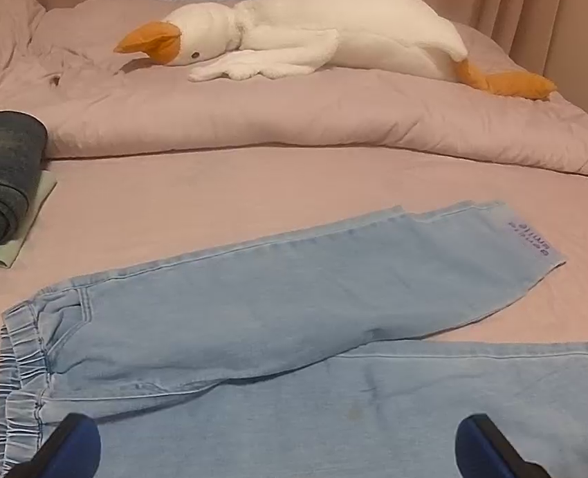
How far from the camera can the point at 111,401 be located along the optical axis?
291mm

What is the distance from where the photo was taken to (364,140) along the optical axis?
2.185ft

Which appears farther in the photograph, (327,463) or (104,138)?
(104,138)

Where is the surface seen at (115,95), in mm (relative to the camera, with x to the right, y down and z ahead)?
(-269, -228, 594)

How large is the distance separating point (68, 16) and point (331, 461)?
1.204 meters

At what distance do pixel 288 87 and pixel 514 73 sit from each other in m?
0.581

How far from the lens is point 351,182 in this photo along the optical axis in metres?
0.593

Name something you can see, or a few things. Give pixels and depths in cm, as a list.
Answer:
- pink bed (213, 183): 55.7 cm

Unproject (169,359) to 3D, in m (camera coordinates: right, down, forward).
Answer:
(-0.102, 0.097, 0.329)

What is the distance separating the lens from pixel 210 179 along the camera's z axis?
562 millimetres

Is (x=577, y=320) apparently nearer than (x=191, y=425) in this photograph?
No

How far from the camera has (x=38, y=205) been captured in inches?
18.90

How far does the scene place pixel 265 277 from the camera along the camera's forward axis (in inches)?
16.62

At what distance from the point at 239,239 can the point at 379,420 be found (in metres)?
0.251

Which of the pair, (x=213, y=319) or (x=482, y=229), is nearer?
(x=213, y=319)

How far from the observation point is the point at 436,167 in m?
0.660

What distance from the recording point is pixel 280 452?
287mm

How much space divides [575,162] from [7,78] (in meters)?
1.126
